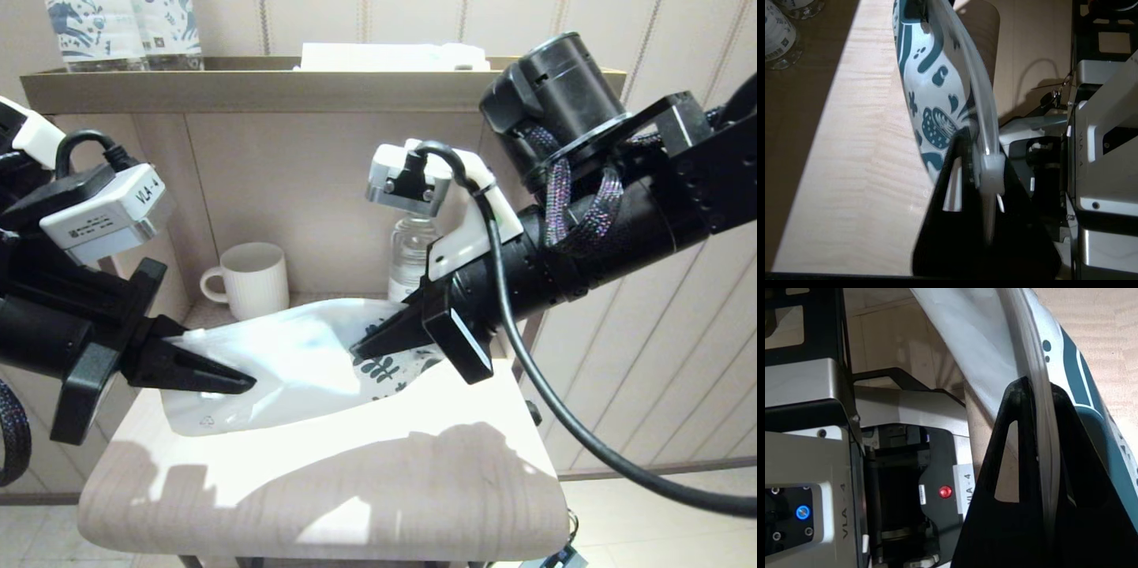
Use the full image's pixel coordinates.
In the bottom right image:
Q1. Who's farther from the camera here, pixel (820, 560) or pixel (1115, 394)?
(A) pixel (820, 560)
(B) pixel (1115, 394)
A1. A

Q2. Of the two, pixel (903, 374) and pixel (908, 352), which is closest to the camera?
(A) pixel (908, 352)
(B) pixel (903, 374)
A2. B

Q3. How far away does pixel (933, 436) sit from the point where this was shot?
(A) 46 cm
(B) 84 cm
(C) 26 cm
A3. B

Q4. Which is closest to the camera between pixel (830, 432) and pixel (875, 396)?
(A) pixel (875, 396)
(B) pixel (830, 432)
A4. B

